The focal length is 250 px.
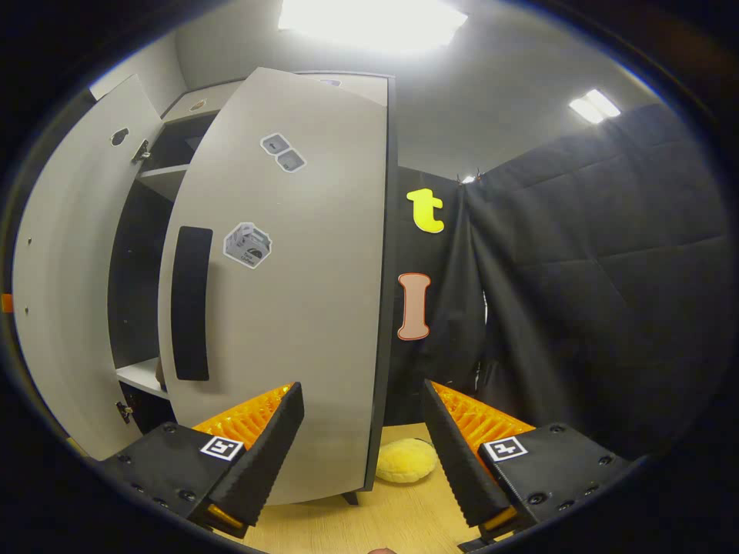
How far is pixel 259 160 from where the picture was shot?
216 millimetres

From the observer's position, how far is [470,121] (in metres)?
1.046

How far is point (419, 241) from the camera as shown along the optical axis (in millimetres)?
1042

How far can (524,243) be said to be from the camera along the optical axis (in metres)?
0.799

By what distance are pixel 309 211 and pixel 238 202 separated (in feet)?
0.251

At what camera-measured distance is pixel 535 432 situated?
60 millimetres

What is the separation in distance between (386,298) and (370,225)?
100mm

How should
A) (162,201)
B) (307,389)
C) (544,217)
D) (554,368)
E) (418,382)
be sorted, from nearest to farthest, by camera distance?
(307,389)
(162,201)
(554,368)
(544,217)
(418,382)

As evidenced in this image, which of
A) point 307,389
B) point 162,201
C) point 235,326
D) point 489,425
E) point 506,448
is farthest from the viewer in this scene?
point 162,201

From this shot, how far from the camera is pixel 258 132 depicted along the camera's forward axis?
0.214 m

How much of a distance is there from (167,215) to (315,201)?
1.583 feet

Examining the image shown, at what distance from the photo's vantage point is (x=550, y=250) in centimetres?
68.3

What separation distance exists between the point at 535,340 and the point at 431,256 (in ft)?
1.930

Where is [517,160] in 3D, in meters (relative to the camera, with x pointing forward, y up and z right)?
(0.829, 0.590, 0.659)

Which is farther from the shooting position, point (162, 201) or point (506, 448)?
point (162, 201)

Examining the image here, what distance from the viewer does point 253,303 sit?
0.688 ft

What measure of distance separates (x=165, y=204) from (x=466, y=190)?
1309 mm

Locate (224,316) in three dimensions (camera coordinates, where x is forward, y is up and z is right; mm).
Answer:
(193, -40, -131)

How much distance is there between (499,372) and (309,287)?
37.03 inches

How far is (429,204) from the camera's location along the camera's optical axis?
1.120 meters

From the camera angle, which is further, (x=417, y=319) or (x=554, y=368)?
(x=417, y=319)

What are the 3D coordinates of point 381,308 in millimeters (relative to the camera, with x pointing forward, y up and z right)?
(287, -42, 14)

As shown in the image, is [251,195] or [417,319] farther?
[417,319]
